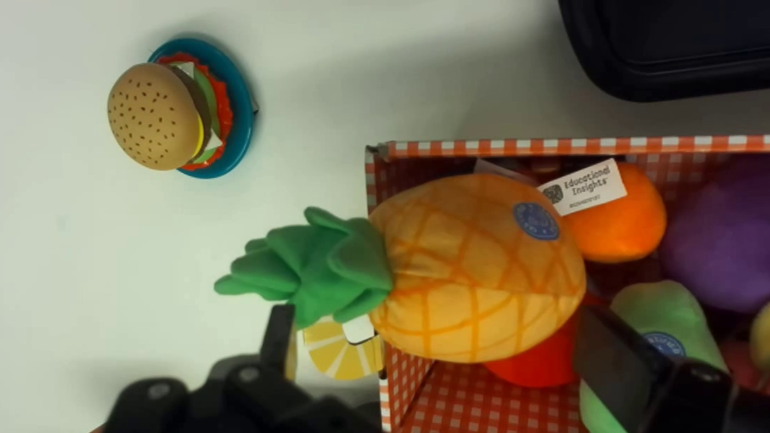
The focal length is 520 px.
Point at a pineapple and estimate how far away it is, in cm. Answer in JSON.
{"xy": [478, 261], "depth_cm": 19.7}
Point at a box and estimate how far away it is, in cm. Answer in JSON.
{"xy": [513, 147], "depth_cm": 22.2}
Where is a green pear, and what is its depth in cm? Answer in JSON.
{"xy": [661, 324], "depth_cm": 25.8}
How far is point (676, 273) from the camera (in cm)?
26.5
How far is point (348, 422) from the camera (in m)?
0.09
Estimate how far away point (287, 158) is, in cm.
36.7
